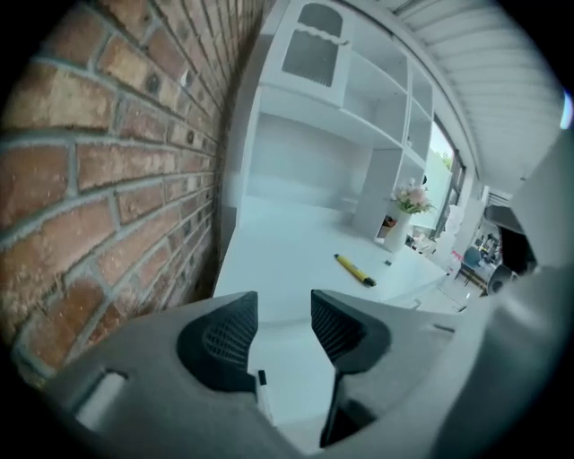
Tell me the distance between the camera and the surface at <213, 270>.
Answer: It's 27.1 inches away.
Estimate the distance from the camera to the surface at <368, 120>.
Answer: Roughly 25.1 inches from the viewpoint.
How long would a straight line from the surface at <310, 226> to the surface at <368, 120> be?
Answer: approx 30.2 inches
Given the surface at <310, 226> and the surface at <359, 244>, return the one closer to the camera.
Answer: The surface at <359, 244> is nearer.
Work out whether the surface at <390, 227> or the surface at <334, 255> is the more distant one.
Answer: The surface at <390, 227>, by depth.
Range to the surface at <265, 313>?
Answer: 8.2 inches, roughly.
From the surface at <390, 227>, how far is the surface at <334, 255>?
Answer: Around 21.1 inches.
